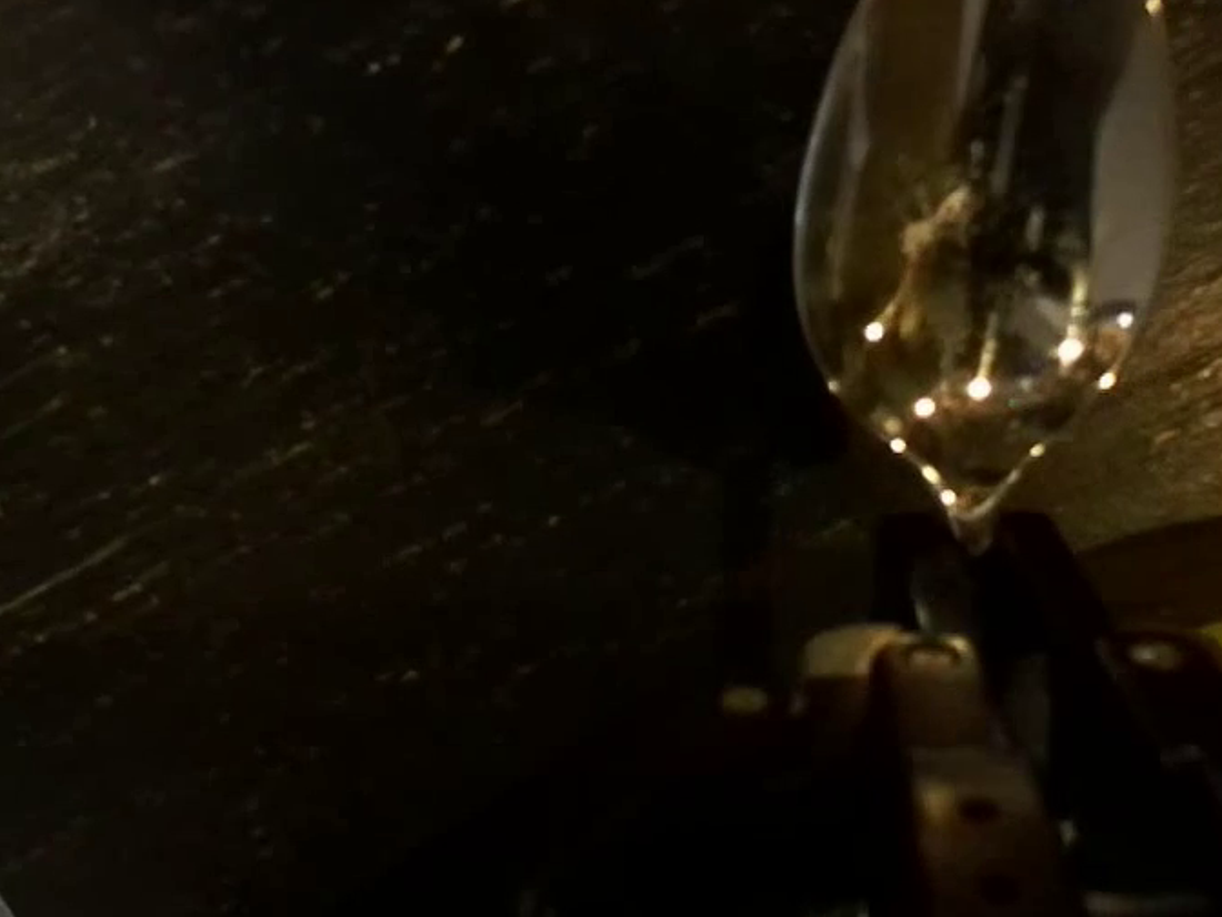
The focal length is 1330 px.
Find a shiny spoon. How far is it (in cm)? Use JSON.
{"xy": [990, 168], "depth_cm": 14.8}
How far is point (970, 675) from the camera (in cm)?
12.7
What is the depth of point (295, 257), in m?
0.195
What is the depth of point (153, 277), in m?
0.195
